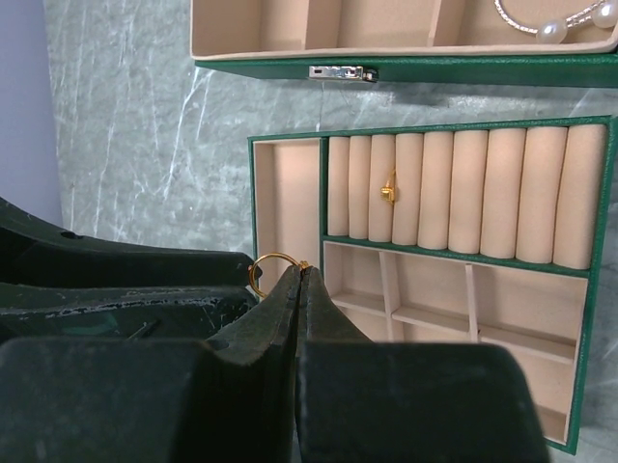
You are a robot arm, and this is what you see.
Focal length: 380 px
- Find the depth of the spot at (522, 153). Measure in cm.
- 17.5 centimeters
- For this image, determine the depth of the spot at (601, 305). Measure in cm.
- 18.0 centimeters
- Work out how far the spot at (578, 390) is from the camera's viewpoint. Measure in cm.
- 17.4 centimeters
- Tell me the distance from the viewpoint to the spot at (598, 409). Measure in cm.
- 18.7 centimeters
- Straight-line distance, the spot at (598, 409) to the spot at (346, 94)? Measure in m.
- 0.224 meters
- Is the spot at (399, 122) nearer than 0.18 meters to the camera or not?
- no
